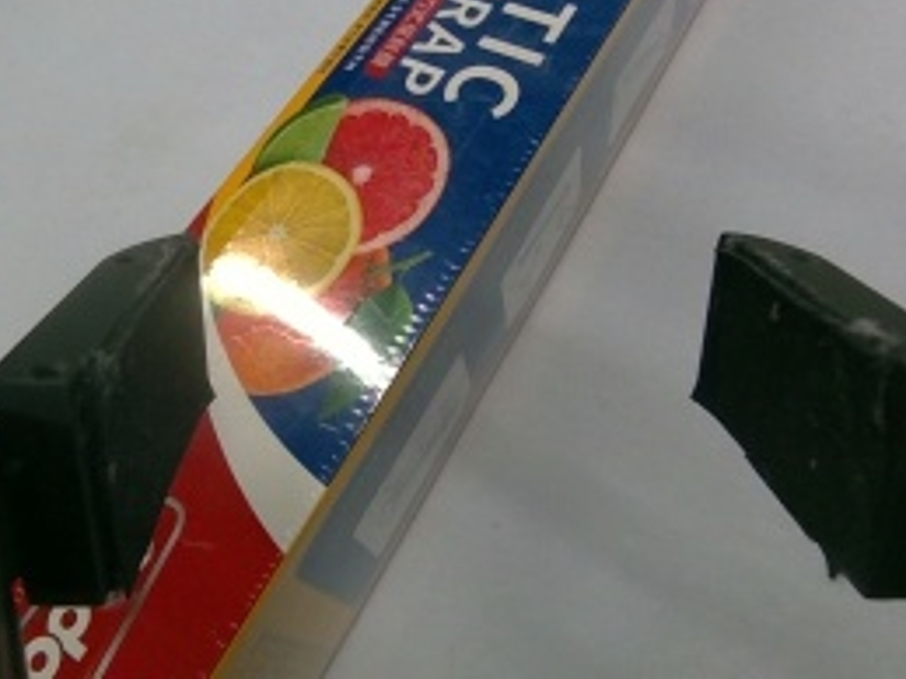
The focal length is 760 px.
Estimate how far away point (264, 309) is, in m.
0.127
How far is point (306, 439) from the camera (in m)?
0.115
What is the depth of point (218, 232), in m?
0.136
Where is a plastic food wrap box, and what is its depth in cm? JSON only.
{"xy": [383, 225], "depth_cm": 13.1}
